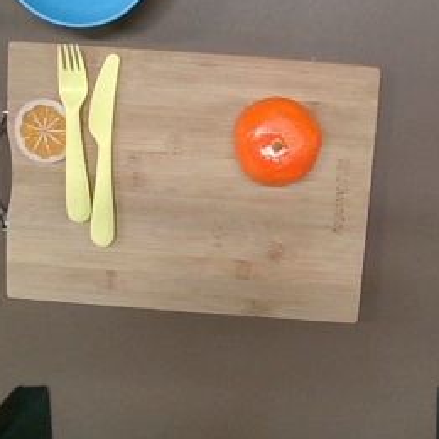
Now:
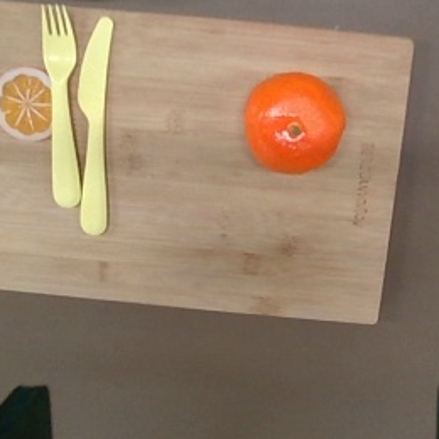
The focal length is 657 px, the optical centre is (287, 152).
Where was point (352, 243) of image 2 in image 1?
[332, 249]
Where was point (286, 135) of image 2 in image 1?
[269, 151]
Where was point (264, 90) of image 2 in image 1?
[250, 113]
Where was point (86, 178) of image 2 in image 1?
[96, 195]
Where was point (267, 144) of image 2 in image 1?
[254, 159]
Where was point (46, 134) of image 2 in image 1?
[60, 156]
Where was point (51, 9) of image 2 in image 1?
[66, 48]
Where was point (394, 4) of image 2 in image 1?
[362, 38]
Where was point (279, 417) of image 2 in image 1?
[271, 414]
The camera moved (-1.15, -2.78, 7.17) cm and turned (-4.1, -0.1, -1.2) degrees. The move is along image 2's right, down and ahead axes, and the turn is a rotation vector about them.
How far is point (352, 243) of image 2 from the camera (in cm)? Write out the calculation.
Same point in image 1: (332, 249)
Lens distortion: small
Without the rotation = (332, 249) rotated by (4.1, 0.1, 1.2) degrees = (331, 202)
Parallax in y = 202 - 243 = -41 px
Pixels from centre = 202 - 152 = 50 px
Depth = (focal length * move down - pixels from centre * move ahead) / parallax = (657 * (-2.78) - 50 * 7.17) / (-41) = (-1826.46 - 358.5) / (-41) = -2184.96 / (-41) = 53.3 cm
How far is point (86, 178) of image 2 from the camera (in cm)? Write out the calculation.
Same point in image 1: (96, 195)
Lens distortion: small
Without the rotation = (96, 195) rotated by (4.1, 0.1, 1.2) degrees = (97, 144)
Parallax in y = 144 - 178 = -34 px
Pixels from centre = 144 - 152 = -8 px
Depth = (focal length * move down - pixels from centre * move ahead) / parallax = (657 * (-2.78) - (-8) * 7.17) / (-34) = (-1826.46 - (-57.36)) / (-34) = -1769.1 / (-34) = 52.0 cm
